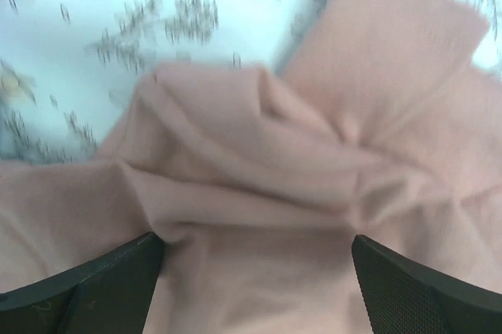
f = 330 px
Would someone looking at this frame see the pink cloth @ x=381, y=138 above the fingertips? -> yes
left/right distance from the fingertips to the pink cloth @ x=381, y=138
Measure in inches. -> 2 to the right
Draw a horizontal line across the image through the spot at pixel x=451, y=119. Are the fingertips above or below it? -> below
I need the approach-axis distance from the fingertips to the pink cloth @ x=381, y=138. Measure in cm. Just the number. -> 4
